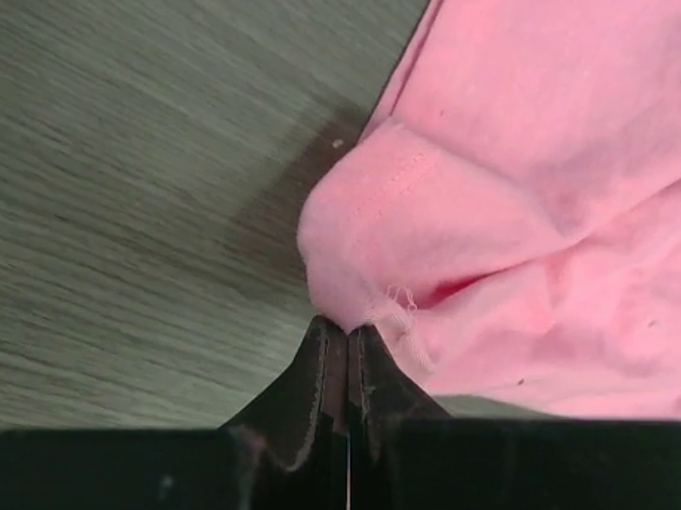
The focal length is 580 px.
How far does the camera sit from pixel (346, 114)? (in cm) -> Around 19.0 centimeters.
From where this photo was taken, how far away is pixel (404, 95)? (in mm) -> It's 198 millimeters away.
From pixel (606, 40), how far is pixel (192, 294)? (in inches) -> About 7.2 inches apart.
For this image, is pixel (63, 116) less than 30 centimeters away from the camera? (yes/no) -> Yes
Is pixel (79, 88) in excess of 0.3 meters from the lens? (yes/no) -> No
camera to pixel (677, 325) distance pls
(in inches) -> About 10.7 inches from the camera.
